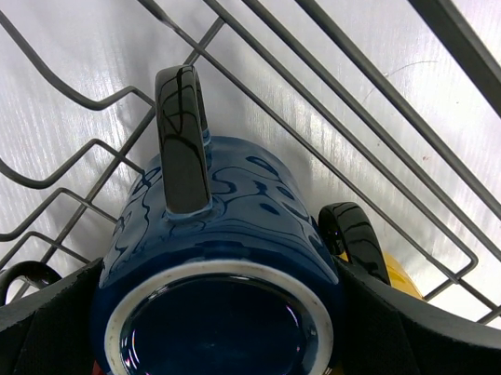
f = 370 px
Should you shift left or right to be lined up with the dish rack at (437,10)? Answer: right
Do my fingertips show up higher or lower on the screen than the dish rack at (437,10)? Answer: lower
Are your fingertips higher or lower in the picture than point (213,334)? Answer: higher
